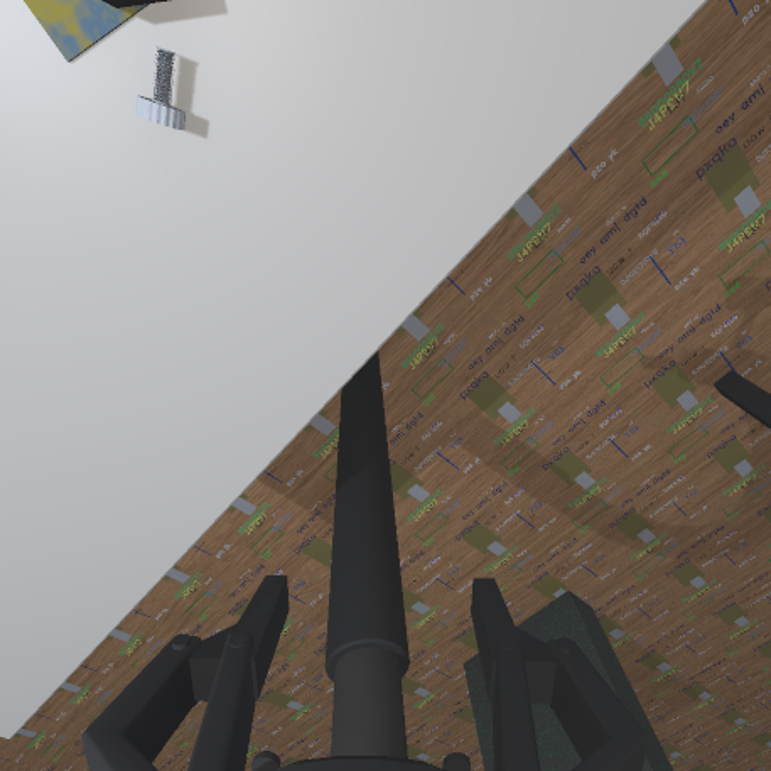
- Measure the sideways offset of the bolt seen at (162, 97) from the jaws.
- Left: 12.0 centimetres
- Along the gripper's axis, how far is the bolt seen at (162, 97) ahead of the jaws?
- 16.5 centimetres
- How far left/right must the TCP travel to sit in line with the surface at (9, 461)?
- Left: 29.8 centimetres
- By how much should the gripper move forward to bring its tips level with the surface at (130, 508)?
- 23.7 centimetres
